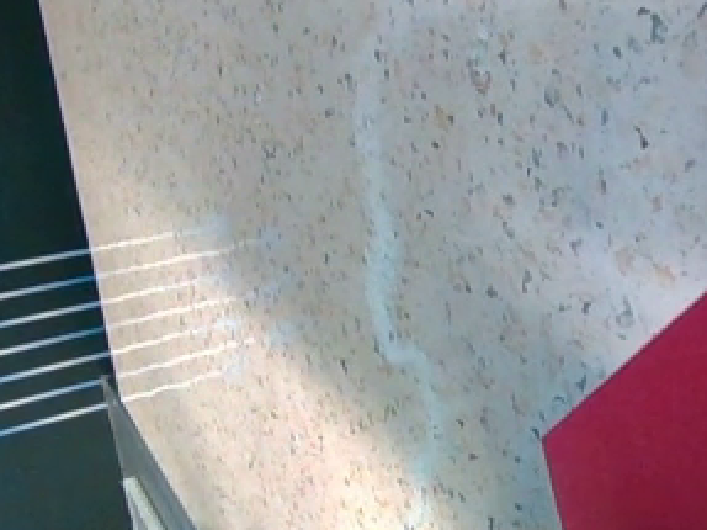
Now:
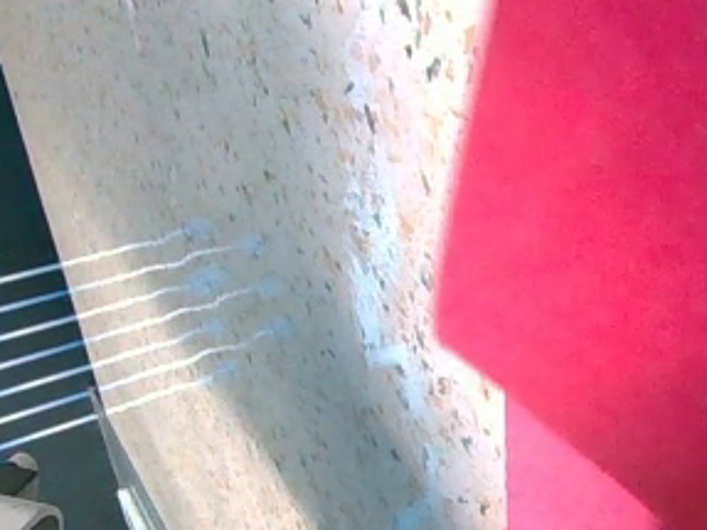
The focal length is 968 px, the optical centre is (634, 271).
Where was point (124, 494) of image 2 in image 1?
[130, 482]
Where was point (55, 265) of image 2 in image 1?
[83, 249]
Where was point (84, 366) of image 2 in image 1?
[103, 352]
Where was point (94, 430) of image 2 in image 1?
[103, 419]
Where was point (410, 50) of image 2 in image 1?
out of view
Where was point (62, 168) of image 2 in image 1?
[112, 135]
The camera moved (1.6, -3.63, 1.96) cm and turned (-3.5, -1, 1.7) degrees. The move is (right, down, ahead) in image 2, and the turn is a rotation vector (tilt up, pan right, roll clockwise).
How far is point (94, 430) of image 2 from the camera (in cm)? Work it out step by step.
In image 1: (103, 419)
Lens distortion: small
With the camera's turn undone = (103, 419) rotated by (3.5, 1, -1.7) degrees = (132, 373)
Shift in y = 373 - 430 = -57 px
Pixels from centre = 373 - 271 = 102 px
Depth = (focal length * move down - pixels from centre * move ahead) / shift = (968 * (-3.63) - 102 * 1.96) / (-57) = (-3513.84 - 199.92) / (-57) = -3713.76 / (-57) = 65.2 cm
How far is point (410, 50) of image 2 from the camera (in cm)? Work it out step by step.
In image 1: out of view, so can't triangulate
Estimated depth: about 11.0 cm
